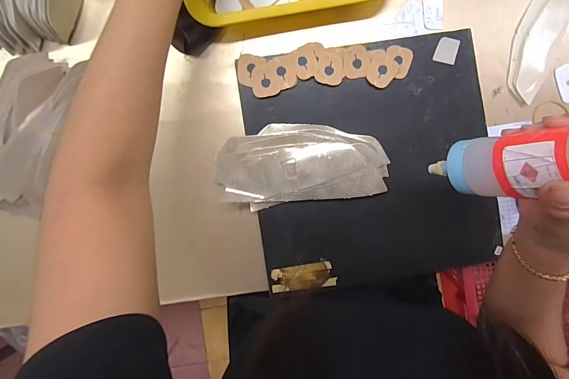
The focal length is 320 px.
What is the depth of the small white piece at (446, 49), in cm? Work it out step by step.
Endpoints: (450, 37), (442, 64)
True size: about 3.5 cm
Size in the image = sqrt((450 - 442)^2 + (64 - 37)^2) = 28 px
Distance from the camera = focal length * true size / size in the image = 320 * 3.5 / 28 = 40.0 cm
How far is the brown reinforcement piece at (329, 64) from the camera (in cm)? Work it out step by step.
Endpoints: (330, 48), (330, 86)
True size: about 4.7 cm
Size in the image = 86 - 48 = 38 px
Distance from the camera = focal length * true size / size in the image = 320 * 4.7 / 38 = 39.6 cm
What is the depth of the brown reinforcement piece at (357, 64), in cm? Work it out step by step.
Endpoints: (356, 45), (356, 79)
True size: about 4.2 cm
Size in the image = 79 - 45 = 34 px
Distance from the camera = focal length * true size / size in the image = 320 * 4.2 / 34 = 39.5 cm
